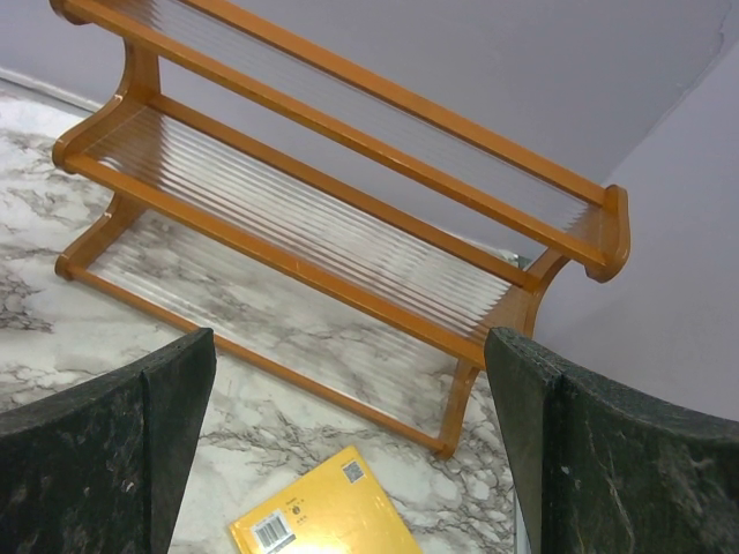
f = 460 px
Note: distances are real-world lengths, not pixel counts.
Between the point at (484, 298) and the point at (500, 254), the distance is 12.3 centimeters.
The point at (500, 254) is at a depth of 78.5 centimeters.
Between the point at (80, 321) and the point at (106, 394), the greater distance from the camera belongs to the point at (80, 321).
